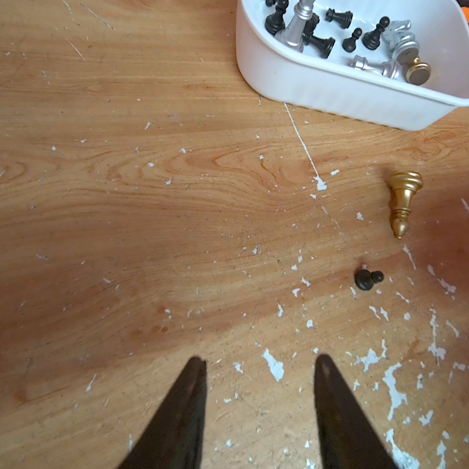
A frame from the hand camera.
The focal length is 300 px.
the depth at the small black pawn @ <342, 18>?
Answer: 13.4 in
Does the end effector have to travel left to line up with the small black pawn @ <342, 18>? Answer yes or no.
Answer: no
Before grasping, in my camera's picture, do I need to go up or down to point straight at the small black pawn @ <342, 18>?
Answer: up
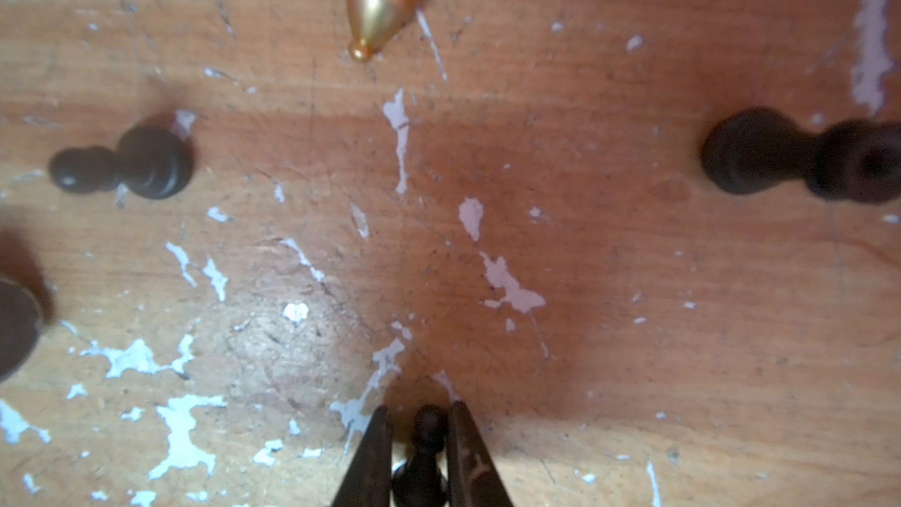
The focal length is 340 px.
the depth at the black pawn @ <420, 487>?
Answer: 3.4 in
